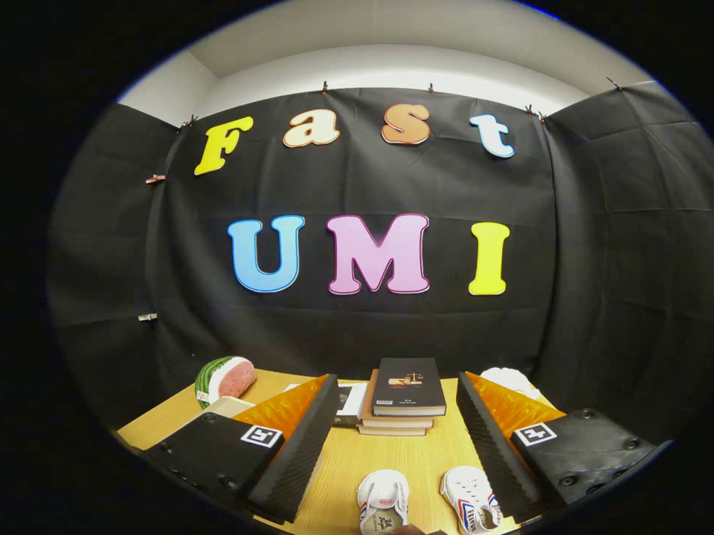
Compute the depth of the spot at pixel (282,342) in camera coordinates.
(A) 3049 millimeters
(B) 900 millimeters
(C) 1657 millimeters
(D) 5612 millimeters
B

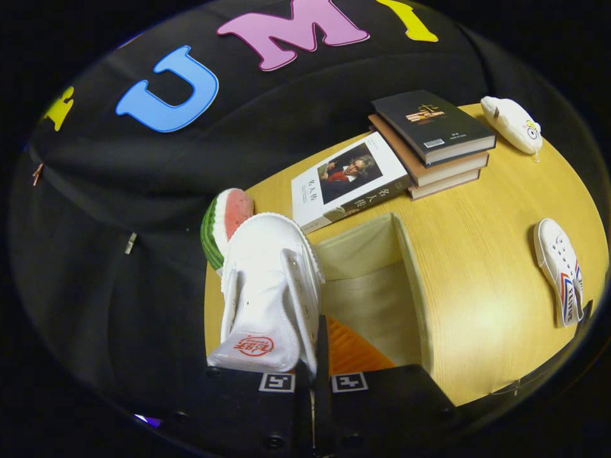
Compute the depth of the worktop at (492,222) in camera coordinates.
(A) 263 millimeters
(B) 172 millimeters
A

